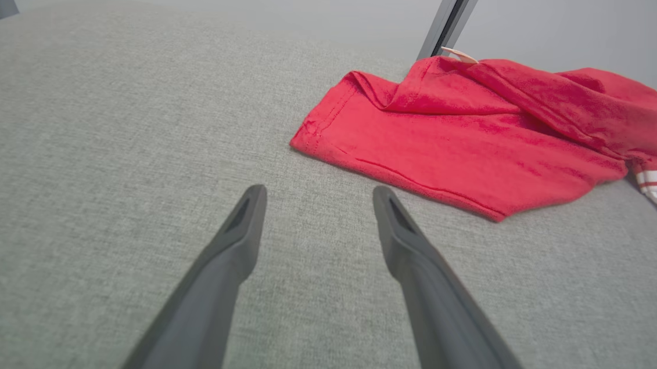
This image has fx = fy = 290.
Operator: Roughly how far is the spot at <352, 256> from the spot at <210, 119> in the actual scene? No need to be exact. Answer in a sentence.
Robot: The spot at <352, 256> and the spot at <210, 119> sit about 129 mm from each other.
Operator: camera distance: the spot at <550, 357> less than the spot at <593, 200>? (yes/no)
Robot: yes
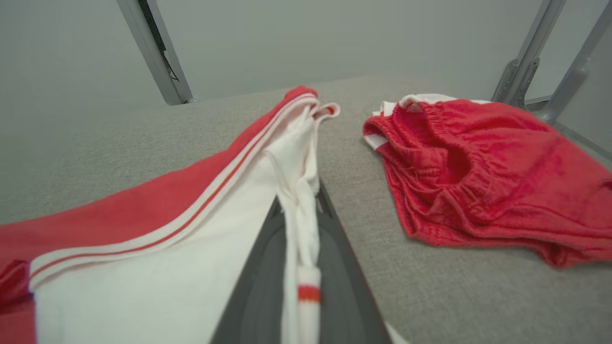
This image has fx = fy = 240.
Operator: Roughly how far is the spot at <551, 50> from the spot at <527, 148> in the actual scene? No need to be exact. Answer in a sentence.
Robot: The spot at <551, 50> and the spot at <527, 148> sit about 898 mm from each other.
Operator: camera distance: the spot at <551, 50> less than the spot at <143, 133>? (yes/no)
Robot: no
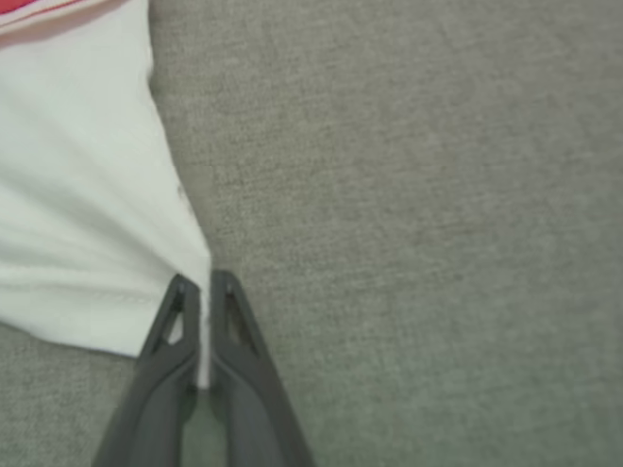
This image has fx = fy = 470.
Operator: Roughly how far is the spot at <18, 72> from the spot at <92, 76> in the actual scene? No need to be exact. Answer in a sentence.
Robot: The spot at <18, 72> and the spot at <92, 76> sit about 23 mm from each other.
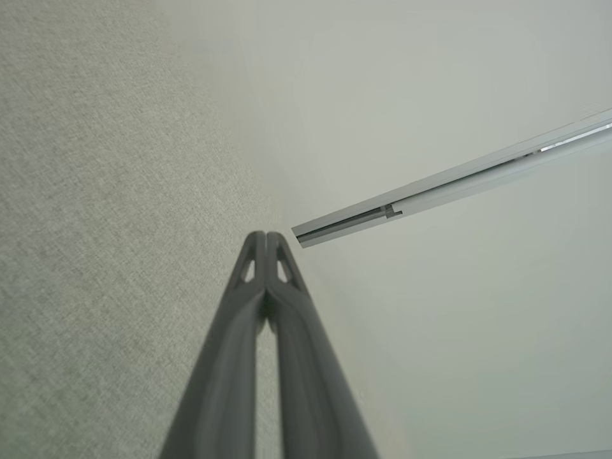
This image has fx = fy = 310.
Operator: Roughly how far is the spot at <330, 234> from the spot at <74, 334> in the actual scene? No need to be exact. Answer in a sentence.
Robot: The spot at <330, 234> and the spot at <74, 334> sit about 699 mm from each other.
